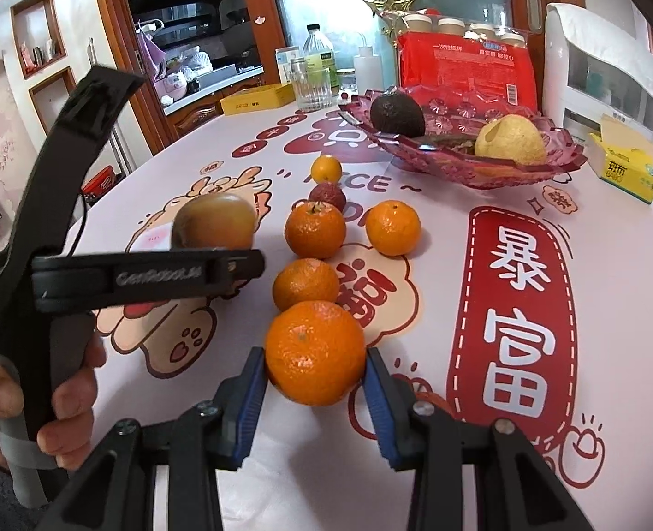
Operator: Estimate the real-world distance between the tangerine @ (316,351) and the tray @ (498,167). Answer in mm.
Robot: About 170 mm
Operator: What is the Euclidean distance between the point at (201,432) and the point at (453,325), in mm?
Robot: About 148 mm
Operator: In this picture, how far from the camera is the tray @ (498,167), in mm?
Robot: About 160 mm
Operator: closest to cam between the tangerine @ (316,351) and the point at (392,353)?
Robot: The tangerine @ (316,351)
